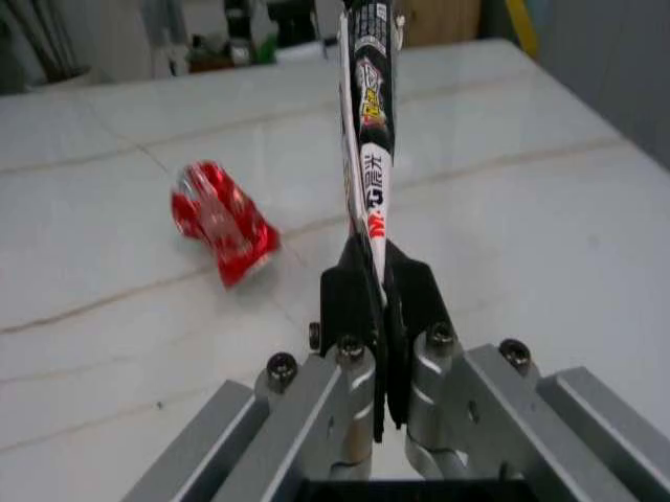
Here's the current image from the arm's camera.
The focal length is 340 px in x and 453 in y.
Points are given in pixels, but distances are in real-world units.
Between point 84,401 and point 247,305, what's the distance?
12.8 centimetres
distance camera point 84,401
24.3 centimetres
How far into the scene is point 525,35, counting from the camera?
162.1 centimetres
